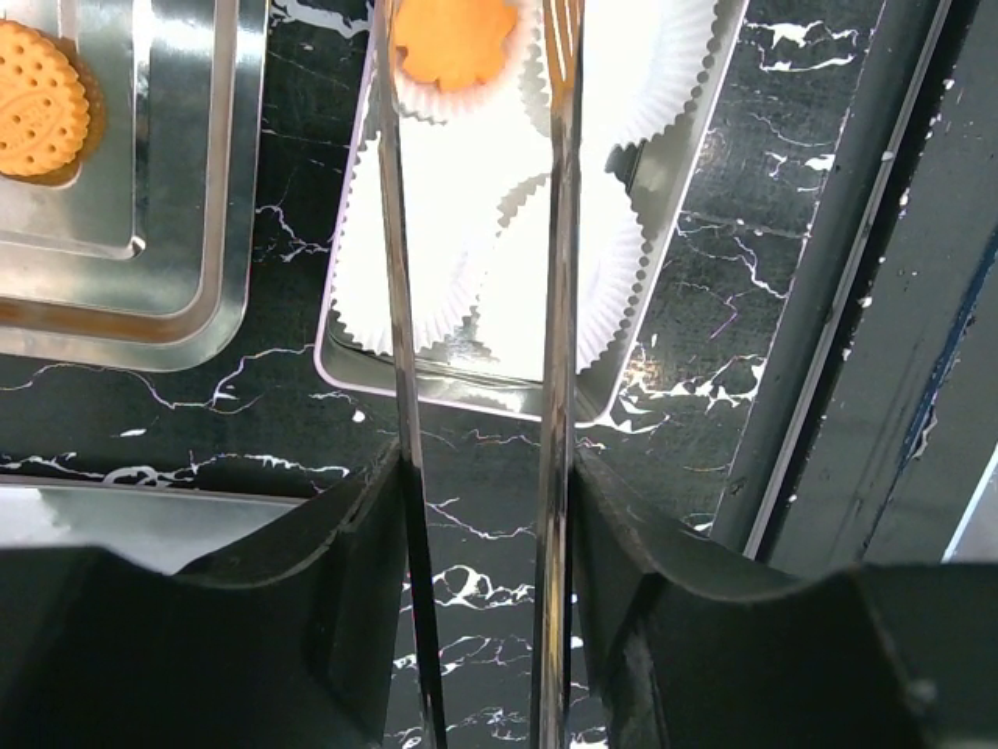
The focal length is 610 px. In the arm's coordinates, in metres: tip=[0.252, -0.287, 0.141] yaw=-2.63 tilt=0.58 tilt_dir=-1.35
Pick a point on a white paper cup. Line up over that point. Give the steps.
White paper cup: pixel (612, 242)
Where the gripper would land: (451, 353)
Offset right in the image ≈ 0.064 m
Offset up in the image ≈ 0.042 m
Image right, in the arm's axes = (cos(yaw), sin(yaw)) = (cos(-2.63), sin(-2.63)) = (-0.872, -0.490)
Image up, in the arm's axes = (-sin(yaw), cos(yaw)) = (0.490, -0.872)
Move = offset right × image right + offset up × image up = 0.064 × (-0.872, -0.490) + 0.042 × (0.490, -0.872) = (-0.035, -0.068) m
Target = tip + move = (0.252, -0.287) + (-0.035, -0.068) = (0.217, -0.355) m
Length of the move = √((-0.035)² + (-0.068)²) = 0.076 m
Already lined up (within 0.02 m)? 0.076 ≥ 0.02, so no
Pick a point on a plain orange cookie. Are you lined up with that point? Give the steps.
Plain orange cookie: pixel (42, 94)
Where the gripper would land: (451, 353)
Offset right in the image ≈ -0.134 m
Offset up in the image ≈ 0.092 m
Image right, in the arm's axes = (cos(yaw), sin(yaw)) = (cos(-2.63), sin(-2.63)) = (-0.872, -0.490)
Image up, in the arm's axes = (-sin(yaw), cos(yaw)) = (0.490, -0.872)
Move = offset right × image right + offset up × image up = -0.134 × (-0.872, -0.490) + 0.092 × (0.490, -0.872) = (0.162, -0.015) m
Target = tip + move = (0.252, -0.287) + (0.162, -0.015) = (0.414, -0.302) m
Length of the move = √(0.162² + (-0.015)²) = 0.163 m
Lined up (within 0.02 m)? 0.163 ≥ 0.02, so no
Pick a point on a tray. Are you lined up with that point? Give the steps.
Tray: pixel (130, 253)
Where the gripper would land: (451, 353)
Offset right in the image ≈ -0.121 m
Offset up in the image ≈ 0.037 m
Image right, in the arm's axes = (cos(yaw), sin(yaw)) = (cos(-2.63), sin(-2.63)) = (-0.872, -0.490)
Image up, in the arm's axes = (-sin(yaw), cos(yaw)) = (0.490, -0.872)
Move = offset right × image right + offset up × image up = -0.121 × (-0.872, -0.490) + 0.037 × (0.490, -0.872) = (0.124, 0.027) m
Target = tip + move = (0.252, -0.287) + (0.124, 0.027) = (0.376, -0.260) m
Length of the move = √(0.124² + 0.027²) = 0.127 m
Lined up (within 0.02 m)? 0.127 ≥ 0.02, so no
